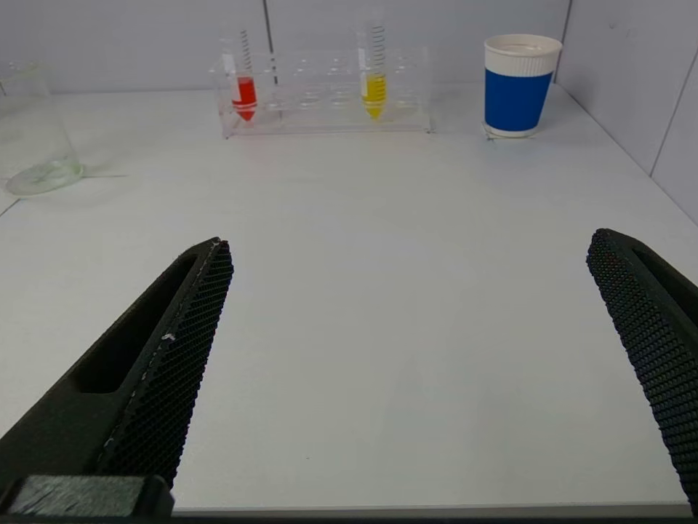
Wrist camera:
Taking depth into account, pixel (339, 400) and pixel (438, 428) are 54mm apart.
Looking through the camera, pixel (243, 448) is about 238mm away.
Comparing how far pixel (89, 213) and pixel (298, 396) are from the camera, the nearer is pixel (298, 396).
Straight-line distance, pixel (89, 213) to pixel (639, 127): 525mm.
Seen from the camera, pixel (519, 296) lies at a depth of 314mm.
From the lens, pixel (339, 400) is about 257mm away.
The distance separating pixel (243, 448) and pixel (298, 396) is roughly 40mm.
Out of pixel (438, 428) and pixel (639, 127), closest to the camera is pixel (438, 428).
